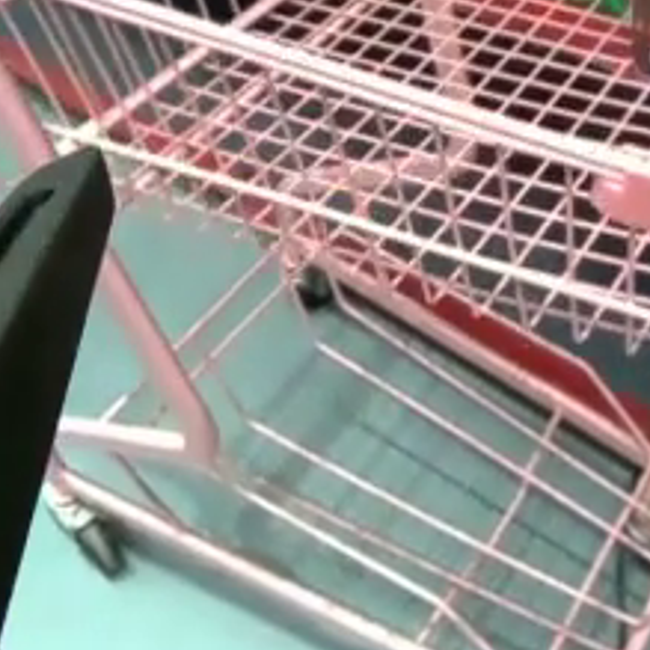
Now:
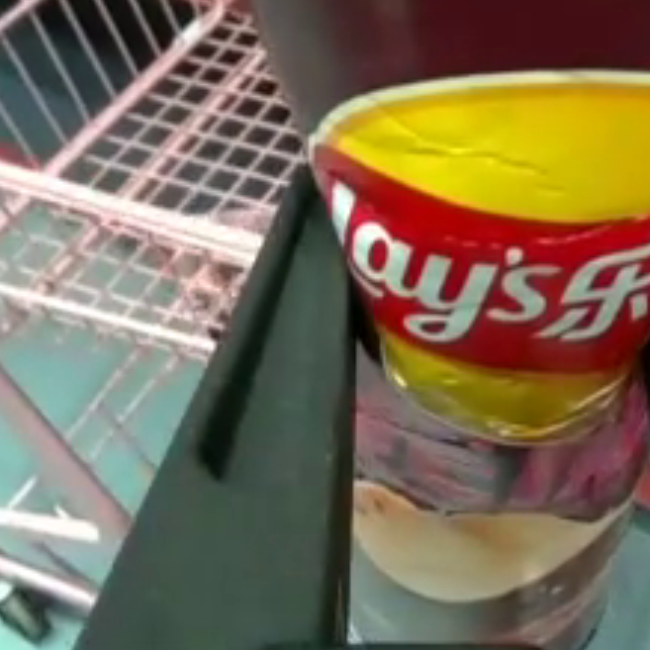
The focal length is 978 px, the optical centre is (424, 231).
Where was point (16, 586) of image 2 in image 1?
[97, 514]
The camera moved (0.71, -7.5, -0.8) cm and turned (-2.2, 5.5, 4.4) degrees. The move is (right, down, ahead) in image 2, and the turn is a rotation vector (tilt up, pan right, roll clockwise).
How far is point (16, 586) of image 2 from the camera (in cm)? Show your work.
In image 1: (97, 514)
Lens distortion: small
With the camera's turn undone = (97, 514) rotated by (2.2, -5.5, -4.4) degrees = (15, 512)
Shift in y = 512 - 586 = -74 px
Pixels from centre = 512 - 231 = 281 px
Depth = (focal length × move down - pixels from centre × move ahead) / shift = (978 × (-7.5) - 281 × (-0.8)) / (-74) = (-7335 - (-224.8)) / (-74) = -7110.2 / (-74) = 96.1 cm
